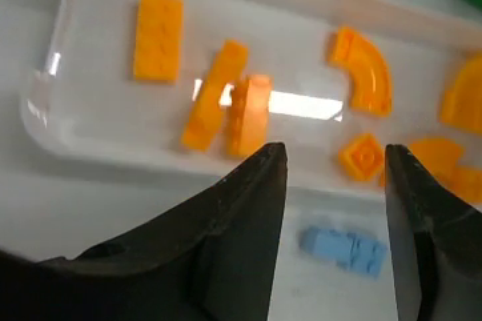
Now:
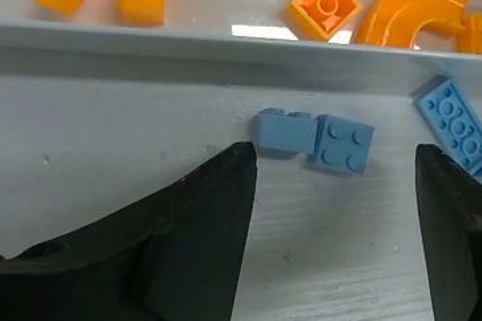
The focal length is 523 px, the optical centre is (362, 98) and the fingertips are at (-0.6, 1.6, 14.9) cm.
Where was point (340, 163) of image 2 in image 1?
[363, 268]
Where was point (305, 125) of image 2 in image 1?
[344, 241]
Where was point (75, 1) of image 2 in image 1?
[208, 146]
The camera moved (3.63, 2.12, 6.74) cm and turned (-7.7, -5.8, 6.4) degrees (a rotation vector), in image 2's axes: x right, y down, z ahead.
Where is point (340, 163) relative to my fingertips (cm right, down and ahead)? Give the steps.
Match in image 1: (363, 268)
Lens distortion: small
With the camera's turn undone = (363, 268) rotated by (7.7, 5.8, -6.4) degrees = (430, 190)
Shift in x = 430 - 340 = 90 px
Pixels from centre = 430 - 362 = 68 px
Depth = (focal length · move right - pixels from centre · move ahead) / shift = (523 · 3.63 - 68 · 6.74) / 90 = (1898.49 - 458.32) / 90 = 1440.17 / 90 = 16.0 cm
Right of the camera = (x - centre x) · depth / focal length = (340 - 362) · 16.0 / 523 = -0.7 cm
Down from the camera = (y - centre y) · depth / focal length = (163 - 98) · 16.0 / 523 = 2.0 cm
From the fingertips = (right, down, depth) - fingertips = (-0.7, 2.0, 16.0) - (-0.6, 1.6, 14.9) = (-0.1, 0.4, 1.1) cm
Between the fingers? maybe
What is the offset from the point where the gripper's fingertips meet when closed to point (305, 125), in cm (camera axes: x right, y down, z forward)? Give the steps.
Match in image 1: (344, 241)
Lens distortion: small
With the camera's turn undone = (344, 241) rotated by (7.7, 5.8, -6.4) degrees = (409, 166)
Shift in x = 409 - 305 = 104 px
Pixels from centre = 409 - 362 = 47 px
Depth = (focal length · move right - pixels from centre · move ahead) / shift = (523 · 3.63 - 47 · 6.74) / 104 = (1898.49 - 316.78) / 104 = 1581.71 / 104 = 15.2 cm
Right of the camera = (x - centre x) · depth / focal length = (305 - 362) · 15.2 / 523 = -1.7 cm
Down from the camera = (y - centre y) · depth / focal length = (125 - 98) · 15.2 / 523 = 0.8 cm
From the fingertips = (right, down, depth) - fingertips = (-1.7, 0.8, 15.2) - (-0.6, 1.6, 14.9) = (-1.1, -0.8, 0.3) cm
Between the fingers? maybe
